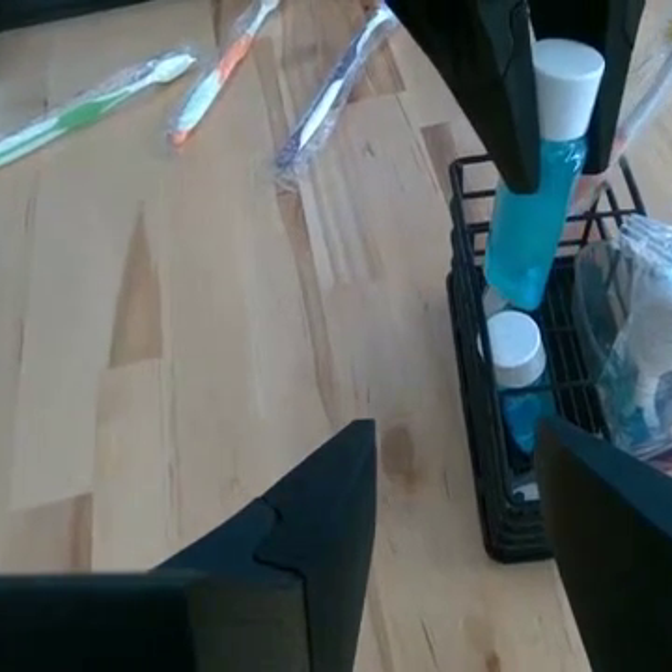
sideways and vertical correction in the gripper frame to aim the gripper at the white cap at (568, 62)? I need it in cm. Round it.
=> right by 3, up by 7
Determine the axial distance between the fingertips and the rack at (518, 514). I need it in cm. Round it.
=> 11
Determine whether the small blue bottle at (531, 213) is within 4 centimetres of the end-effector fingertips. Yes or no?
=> no
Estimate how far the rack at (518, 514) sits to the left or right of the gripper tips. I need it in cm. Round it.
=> right by 3
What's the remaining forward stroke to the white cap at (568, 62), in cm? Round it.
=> 8
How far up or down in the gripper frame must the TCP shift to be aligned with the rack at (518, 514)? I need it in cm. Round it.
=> down by 10
